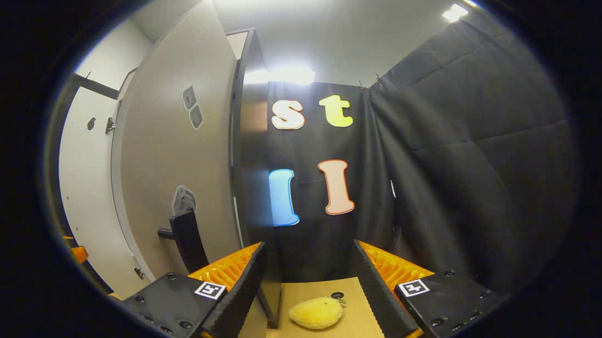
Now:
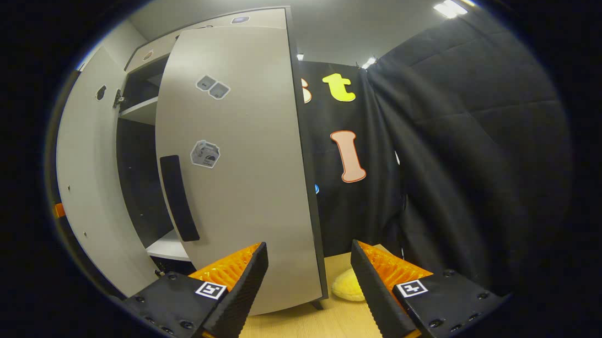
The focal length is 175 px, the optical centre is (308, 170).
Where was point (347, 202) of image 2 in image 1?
[330, 235]
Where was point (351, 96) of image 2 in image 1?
[349, 120]
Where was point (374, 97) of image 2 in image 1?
[374, 121]
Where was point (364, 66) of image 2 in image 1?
[367, 85]
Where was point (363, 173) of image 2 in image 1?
[350, 205]
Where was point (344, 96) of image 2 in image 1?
[341, 120]
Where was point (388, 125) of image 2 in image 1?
[386, 153]
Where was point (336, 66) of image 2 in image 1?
[336, 87]
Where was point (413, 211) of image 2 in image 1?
[404, 247]
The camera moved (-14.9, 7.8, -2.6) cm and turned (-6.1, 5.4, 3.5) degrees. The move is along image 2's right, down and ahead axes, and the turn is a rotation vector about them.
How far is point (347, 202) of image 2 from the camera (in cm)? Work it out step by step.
Same point in image 1: (330, 235)
Lens distortion: too large to triangulate
Estimated depth ≈ 88.4 cm
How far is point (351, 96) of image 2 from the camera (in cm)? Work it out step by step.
Same point in image 1: (349, 120)
Lens distortion: too large to triangulate
Estimated depth ≈ 103.0 cm
